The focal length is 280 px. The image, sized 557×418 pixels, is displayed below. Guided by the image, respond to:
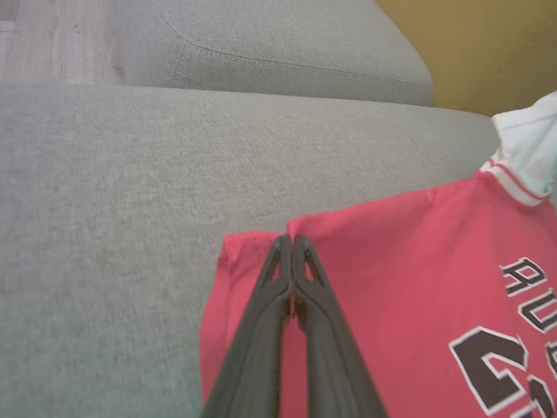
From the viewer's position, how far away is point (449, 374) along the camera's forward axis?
0.512 ft

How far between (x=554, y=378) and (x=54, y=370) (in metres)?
0.299

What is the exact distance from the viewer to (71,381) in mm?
110

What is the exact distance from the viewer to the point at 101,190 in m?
0.162

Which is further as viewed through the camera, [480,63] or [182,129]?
[480,63]

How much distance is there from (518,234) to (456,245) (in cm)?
9.4

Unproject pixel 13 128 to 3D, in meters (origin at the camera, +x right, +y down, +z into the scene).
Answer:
(-0.160, -0.049, 0.173)

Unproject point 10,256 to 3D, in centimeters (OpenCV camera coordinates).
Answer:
(-12.3, 2.2, 12.9)

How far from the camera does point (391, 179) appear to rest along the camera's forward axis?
250 mm

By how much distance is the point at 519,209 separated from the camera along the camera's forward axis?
273 millimetres

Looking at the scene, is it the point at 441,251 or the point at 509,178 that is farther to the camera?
the point at 509,178

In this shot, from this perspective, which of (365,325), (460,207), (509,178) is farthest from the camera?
(509,178)

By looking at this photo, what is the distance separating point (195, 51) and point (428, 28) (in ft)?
1.822

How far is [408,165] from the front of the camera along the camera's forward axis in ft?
0.900

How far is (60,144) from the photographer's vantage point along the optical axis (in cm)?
17.5

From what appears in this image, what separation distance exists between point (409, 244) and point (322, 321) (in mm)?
153

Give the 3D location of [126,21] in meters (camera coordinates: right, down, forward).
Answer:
(-0.232, -0.287, 0.443)

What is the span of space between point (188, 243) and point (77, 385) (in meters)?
0.077

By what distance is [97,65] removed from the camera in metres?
0.770

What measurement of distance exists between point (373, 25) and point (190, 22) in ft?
1.251

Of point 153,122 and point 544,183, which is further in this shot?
point 544,183

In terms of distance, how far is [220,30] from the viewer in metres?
0.381

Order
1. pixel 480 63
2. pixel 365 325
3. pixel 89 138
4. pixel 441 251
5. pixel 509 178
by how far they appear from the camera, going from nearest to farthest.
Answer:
1. pixel 365 325
2. pixel 89 138
3. pixel 441 251
4. pixel 509 178
5. pixel 480 63
